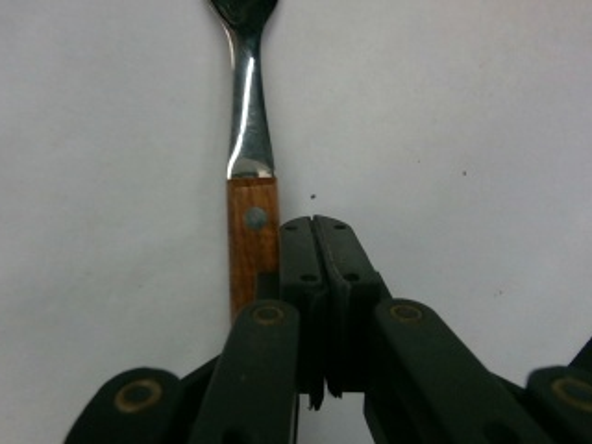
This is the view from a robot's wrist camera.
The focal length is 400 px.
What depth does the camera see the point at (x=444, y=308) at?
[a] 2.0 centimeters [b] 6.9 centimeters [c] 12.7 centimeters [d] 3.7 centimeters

c

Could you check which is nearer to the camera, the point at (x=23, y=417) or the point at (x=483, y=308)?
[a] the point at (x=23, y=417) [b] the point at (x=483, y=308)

a

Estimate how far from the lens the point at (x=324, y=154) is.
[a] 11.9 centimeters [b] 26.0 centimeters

a

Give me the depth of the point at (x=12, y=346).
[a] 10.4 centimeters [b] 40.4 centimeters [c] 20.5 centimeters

a

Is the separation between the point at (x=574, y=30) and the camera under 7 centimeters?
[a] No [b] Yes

a

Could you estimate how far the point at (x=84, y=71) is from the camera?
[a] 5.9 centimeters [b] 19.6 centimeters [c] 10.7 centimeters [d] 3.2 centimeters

c

